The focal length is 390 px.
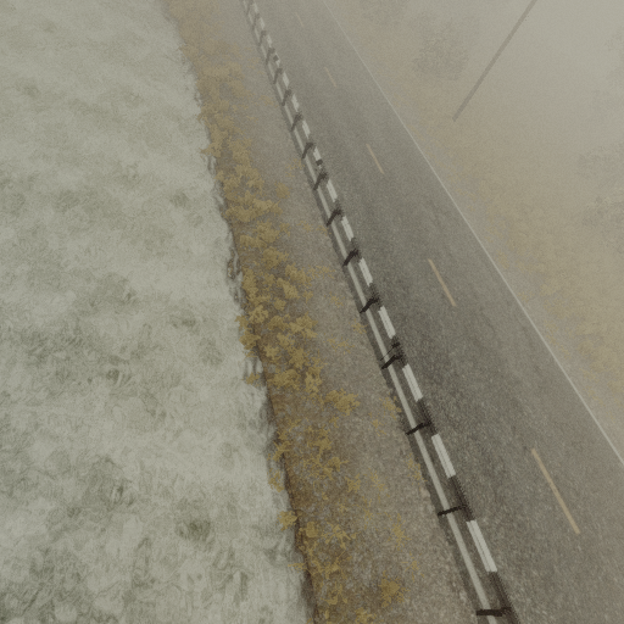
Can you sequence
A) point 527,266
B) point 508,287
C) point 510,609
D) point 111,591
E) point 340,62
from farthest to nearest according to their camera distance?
point 340,62
point 527,266
point 508,287
point 510,609
point 111,591

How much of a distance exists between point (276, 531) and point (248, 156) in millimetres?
13223

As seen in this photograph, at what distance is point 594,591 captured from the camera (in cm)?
975

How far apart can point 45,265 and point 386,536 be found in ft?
37.1

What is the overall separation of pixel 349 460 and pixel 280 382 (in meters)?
2.61

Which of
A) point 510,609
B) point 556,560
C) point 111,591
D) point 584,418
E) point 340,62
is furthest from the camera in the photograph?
point 340,62

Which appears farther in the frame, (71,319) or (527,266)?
(527,266)

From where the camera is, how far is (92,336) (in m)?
10.2

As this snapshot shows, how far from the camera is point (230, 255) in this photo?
42.2 ft

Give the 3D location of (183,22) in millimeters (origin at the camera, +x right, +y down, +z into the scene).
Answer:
(-6985, -15790, 20843)

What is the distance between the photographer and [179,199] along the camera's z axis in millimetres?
13852

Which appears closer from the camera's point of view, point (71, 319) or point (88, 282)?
point (71, 319)

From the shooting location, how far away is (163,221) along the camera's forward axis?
1308cm

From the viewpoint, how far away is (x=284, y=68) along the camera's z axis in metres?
20.8

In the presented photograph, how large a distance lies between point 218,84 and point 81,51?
6.01 metres

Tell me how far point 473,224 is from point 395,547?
14.5 m

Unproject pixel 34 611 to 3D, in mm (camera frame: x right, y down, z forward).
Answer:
(-4904, 5285, 7170)

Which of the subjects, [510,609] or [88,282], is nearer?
[510,609]

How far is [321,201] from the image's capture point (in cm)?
1533

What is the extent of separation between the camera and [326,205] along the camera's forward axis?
50.0 feet

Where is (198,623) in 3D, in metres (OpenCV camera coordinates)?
(-2.20, 6.01, 7.79)

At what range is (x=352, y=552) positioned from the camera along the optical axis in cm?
878
